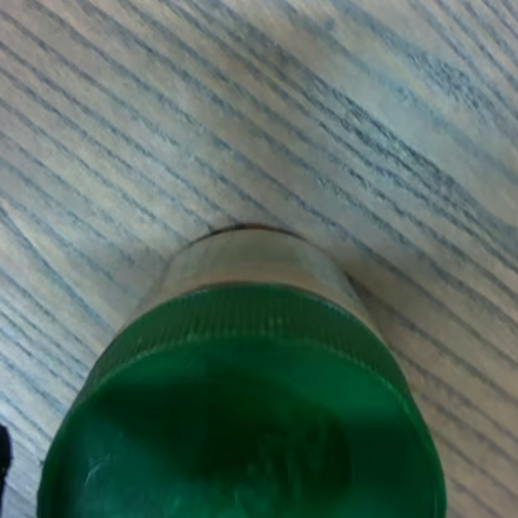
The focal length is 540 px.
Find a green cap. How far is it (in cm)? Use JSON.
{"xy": [242, 442], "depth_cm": 8.2}
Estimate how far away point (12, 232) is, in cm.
15.9
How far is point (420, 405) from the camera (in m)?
0.174
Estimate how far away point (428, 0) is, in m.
0.151
